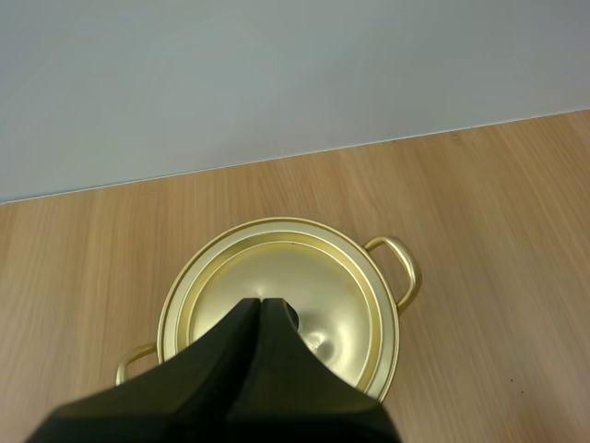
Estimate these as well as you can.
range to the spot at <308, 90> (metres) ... 0.325
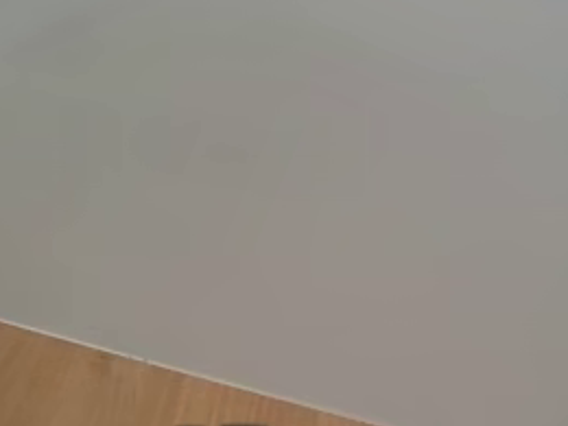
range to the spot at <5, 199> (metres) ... 0.474
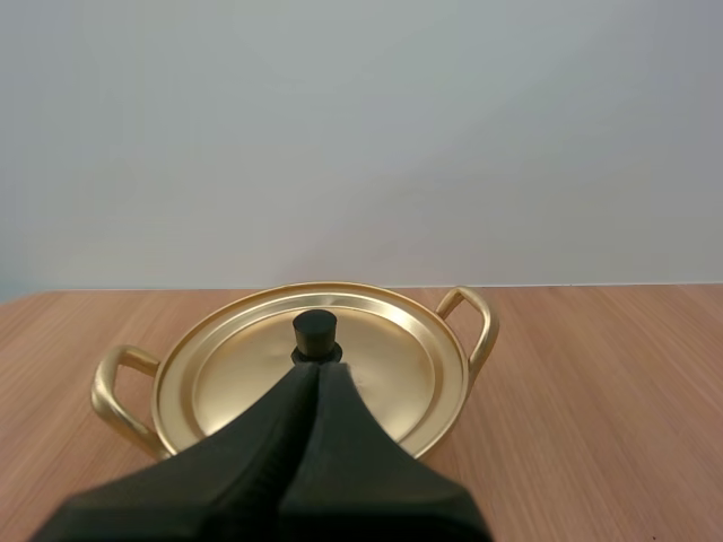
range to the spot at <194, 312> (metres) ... 0.414
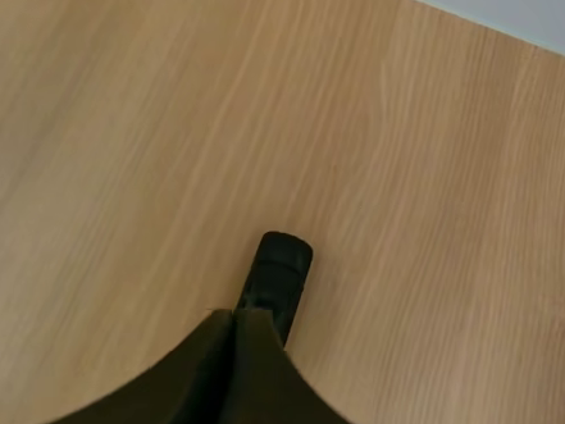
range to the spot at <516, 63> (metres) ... 0.304
